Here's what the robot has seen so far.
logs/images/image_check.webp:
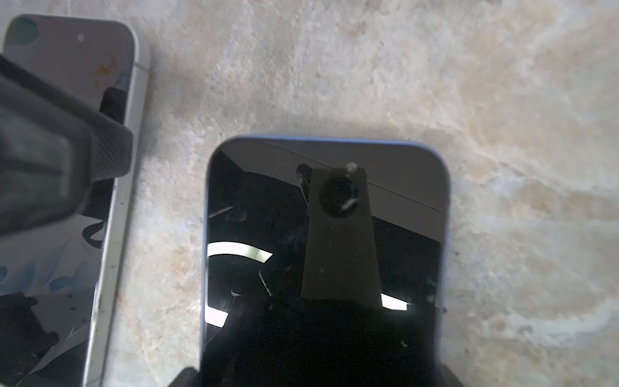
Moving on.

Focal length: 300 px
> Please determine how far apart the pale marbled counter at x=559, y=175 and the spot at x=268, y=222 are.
3.5 inches
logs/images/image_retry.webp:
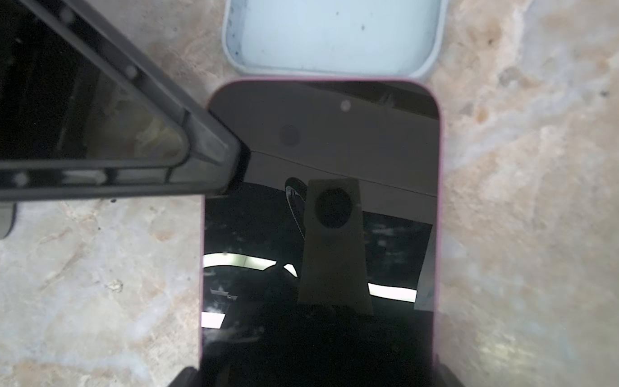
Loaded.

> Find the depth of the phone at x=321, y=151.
3.9 inches
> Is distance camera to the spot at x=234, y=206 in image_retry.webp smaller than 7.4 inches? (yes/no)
yes
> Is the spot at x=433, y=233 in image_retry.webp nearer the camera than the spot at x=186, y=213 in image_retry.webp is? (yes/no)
yes
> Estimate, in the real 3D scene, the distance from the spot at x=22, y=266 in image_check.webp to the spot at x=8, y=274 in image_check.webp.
0.3 inches
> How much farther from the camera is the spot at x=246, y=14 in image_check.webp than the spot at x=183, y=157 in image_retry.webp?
1.4 inches
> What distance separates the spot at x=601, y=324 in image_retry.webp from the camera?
3.3 inches
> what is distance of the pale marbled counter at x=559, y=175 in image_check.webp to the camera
3.6 inches
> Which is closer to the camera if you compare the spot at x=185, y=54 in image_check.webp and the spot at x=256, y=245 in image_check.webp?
the spot at x=256, y=245 in image_check.webp
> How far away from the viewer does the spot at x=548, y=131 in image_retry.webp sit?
3.7 inches
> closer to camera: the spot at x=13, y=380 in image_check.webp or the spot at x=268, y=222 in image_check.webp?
the spot at x=268, y=222 in image_check.webp
